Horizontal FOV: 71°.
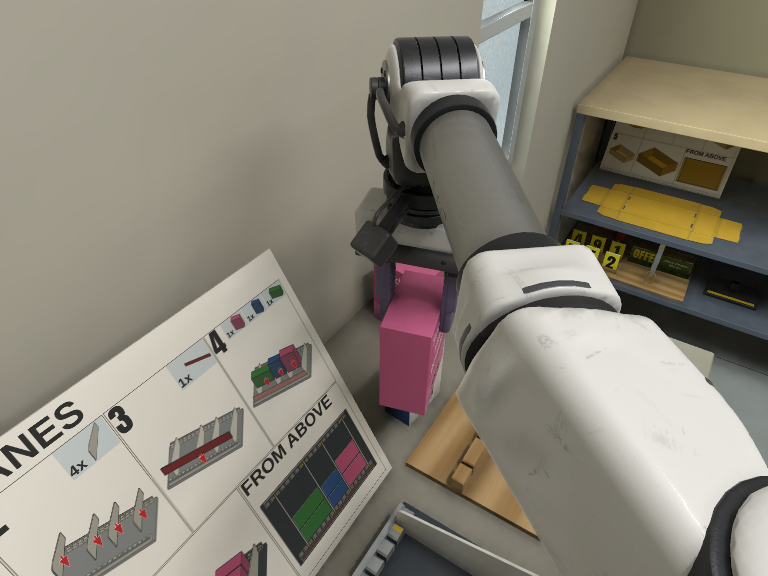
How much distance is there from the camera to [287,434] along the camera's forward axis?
1.745 ft

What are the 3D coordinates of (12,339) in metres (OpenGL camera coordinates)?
(-0.277, -0.038, -0.398)

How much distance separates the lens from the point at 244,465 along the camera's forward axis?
0.494 m

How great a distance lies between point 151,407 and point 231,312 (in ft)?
0.355

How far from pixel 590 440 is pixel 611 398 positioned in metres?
0.015

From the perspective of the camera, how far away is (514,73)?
4.133ft

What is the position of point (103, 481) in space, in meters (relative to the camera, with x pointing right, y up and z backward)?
(-0.213, -0.147, -0.405)

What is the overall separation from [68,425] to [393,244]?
0.273 m

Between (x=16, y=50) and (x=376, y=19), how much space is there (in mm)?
415

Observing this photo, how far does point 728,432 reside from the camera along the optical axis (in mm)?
174

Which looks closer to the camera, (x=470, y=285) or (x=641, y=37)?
(x=470, y=285)

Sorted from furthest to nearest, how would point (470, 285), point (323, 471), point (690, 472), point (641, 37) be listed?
1. point (641, 37)
2. point (323, 471)
3. point (470, 285)
4. point (690, 472)

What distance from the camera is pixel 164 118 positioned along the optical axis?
1.451 feet

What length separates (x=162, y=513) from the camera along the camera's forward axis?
43.5cm

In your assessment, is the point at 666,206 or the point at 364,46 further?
the point at 666,206

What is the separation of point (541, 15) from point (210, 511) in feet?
3.940

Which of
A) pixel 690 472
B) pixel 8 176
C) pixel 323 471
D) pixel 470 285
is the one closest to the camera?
pixel 690 472

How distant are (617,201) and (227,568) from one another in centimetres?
177.1

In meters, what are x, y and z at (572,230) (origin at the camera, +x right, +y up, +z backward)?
(0.750, 0.229, -2.125)

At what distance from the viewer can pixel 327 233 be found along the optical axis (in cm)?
71.2

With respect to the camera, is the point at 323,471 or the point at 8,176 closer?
the point at 8,176

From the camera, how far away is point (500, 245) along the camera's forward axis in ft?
0.772

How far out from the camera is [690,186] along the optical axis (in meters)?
1.920
